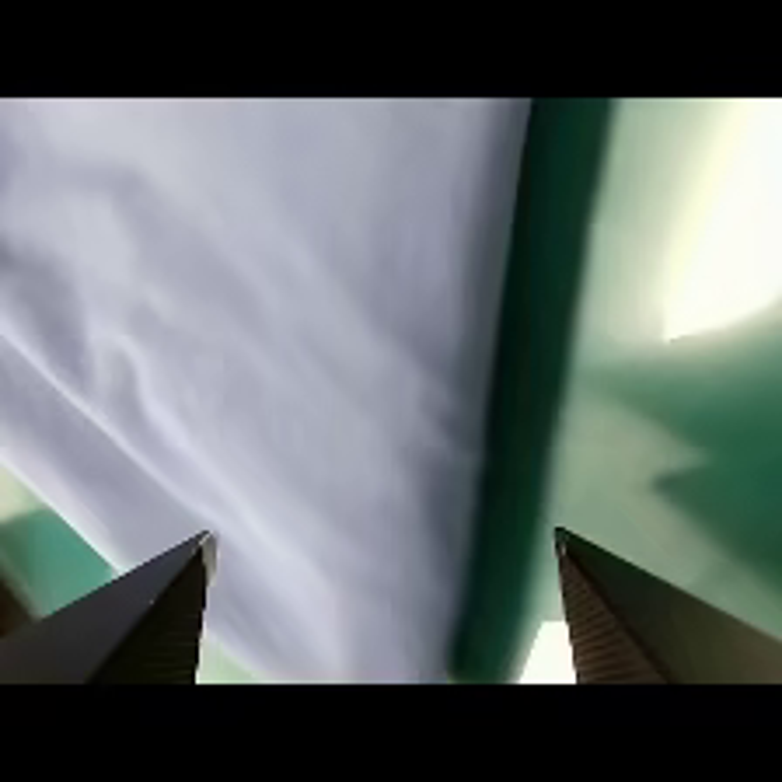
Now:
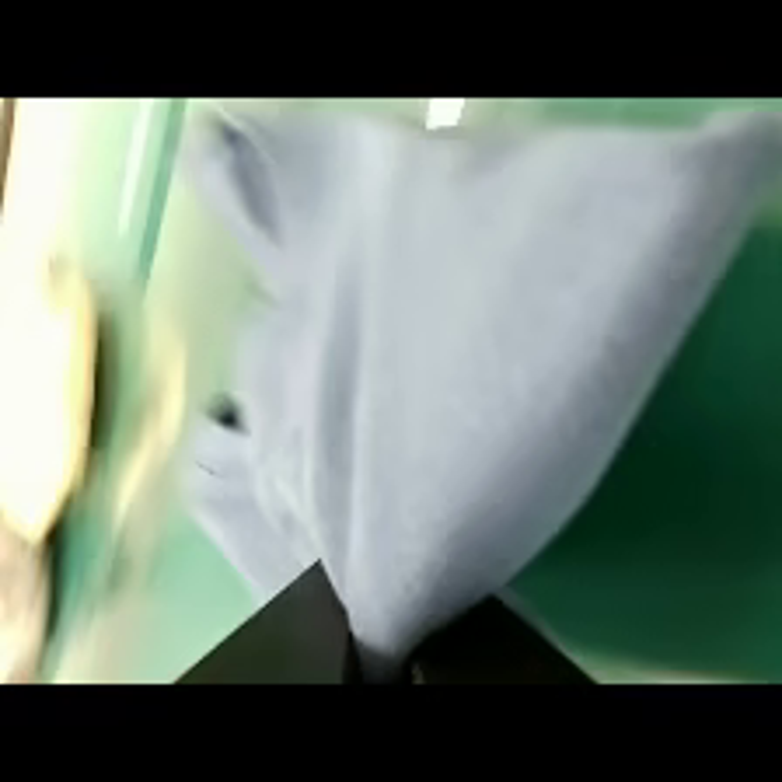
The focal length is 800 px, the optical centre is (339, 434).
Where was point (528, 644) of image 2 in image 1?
on the gripper
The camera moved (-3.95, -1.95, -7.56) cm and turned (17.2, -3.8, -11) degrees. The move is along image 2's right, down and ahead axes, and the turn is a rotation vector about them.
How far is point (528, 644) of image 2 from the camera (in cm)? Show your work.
In image 1: it moves with the camera, so can't triangulate
Estimated depth ≈ 11.6 cm
